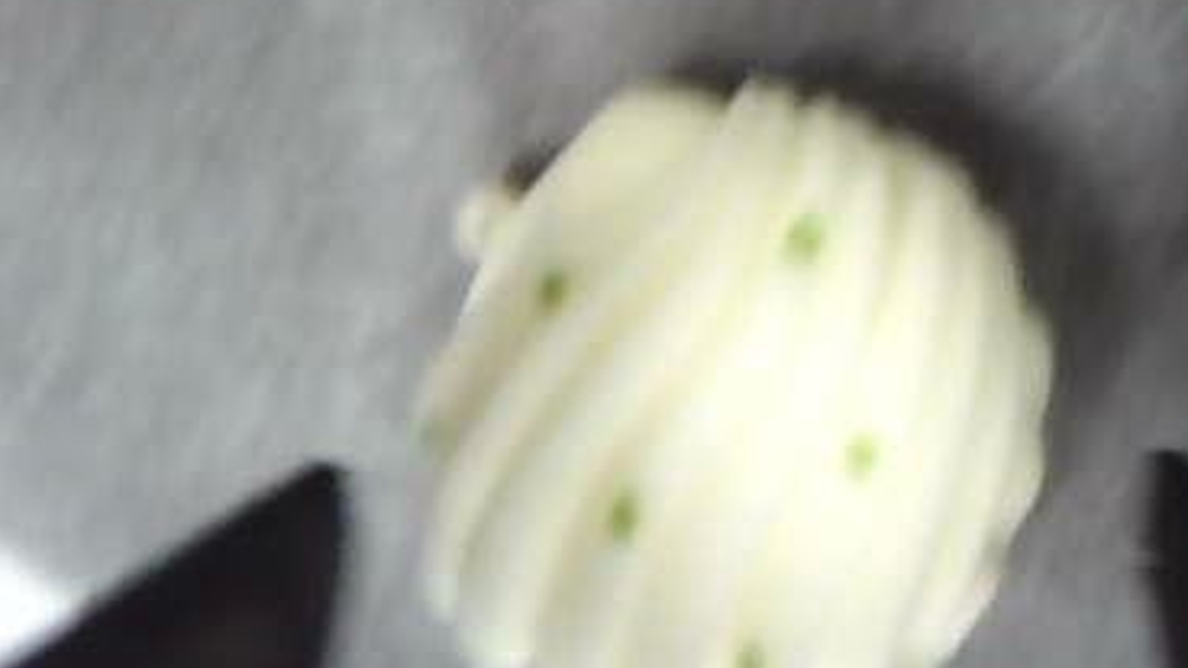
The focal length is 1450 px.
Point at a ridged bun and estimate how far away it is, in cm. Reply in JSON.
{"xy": [734, 424], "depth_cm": 10.9}
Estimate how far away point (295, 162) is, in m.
0.142
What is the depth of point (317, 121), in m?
0.141
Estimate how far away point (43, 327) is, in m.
0.147
